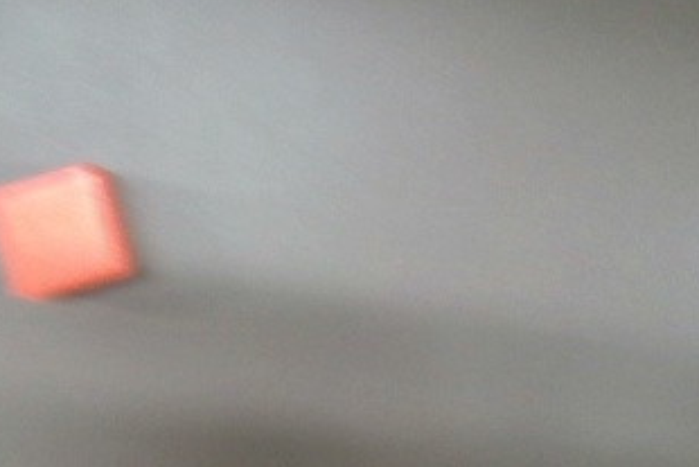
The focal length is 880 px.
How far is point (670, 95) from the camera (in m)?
0.438
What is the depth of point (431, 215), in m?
0.435
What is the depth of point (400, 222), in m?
0.434
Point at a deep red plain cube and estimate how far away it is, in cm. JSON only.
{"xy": [59, 231], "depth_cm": 38.5}
